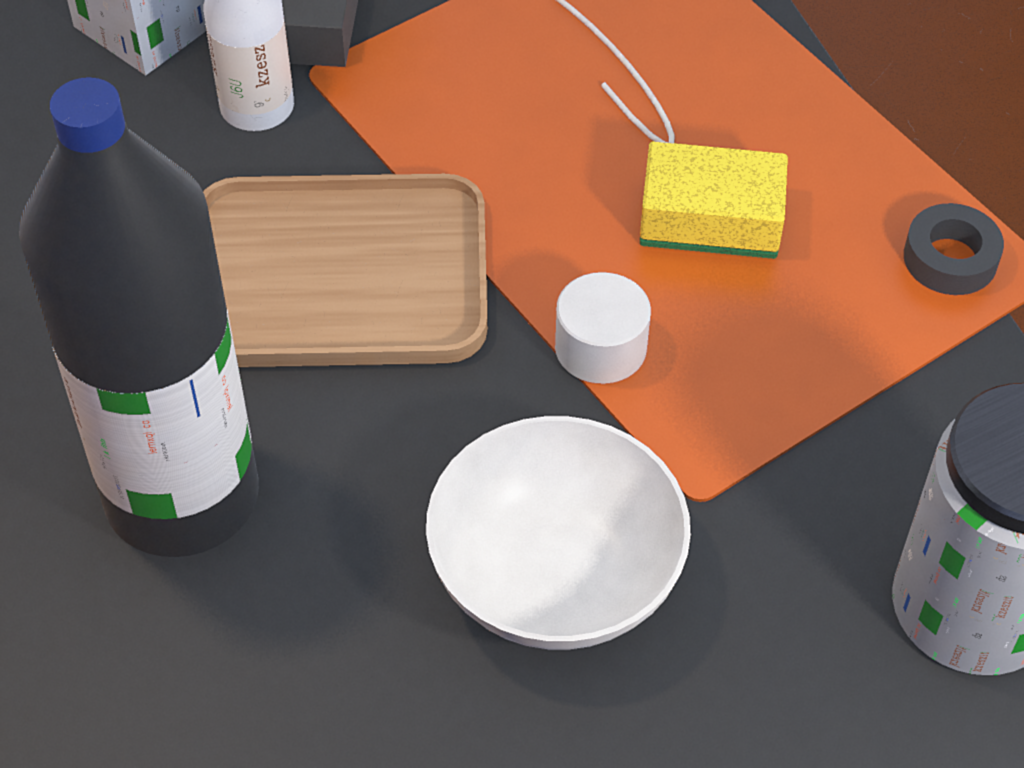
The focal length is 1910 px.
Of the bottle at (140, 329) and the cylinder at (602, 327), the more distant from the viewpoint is the cylinder.
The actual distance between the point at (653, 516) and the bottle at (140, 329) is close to 31 cm.
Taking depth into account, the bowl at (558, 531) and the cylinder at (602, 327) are 12 cm apart.
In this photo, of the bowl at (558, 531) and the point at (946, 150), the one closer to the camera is the bowl at (558, 531).
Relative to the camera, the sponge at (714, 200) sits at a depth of 116 cm.
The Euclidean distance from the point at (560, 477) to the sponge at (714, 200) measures 21 cm.
